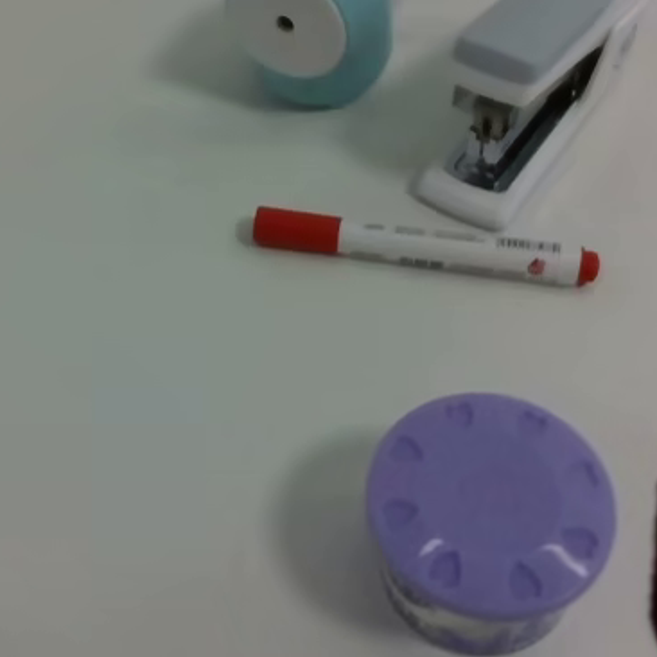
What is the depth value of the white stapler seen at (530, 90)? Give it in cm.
43.7 cm.

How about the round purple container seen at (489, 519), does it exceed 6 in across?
No

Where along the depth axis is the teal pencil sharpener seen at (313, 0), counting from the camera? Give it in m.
The teal pencil sharpener seen at (313, 0) sits about 0.478 m away.

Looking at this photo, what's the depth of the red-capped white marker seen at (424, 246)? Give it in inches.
Approximately 18.4 in.

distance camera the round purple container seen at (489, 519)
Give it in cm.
Somewhere near 34.1 cm.

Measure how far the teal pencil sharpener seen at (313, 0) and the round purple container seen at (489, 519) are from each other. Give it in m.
About 0.242 m, straight-line.

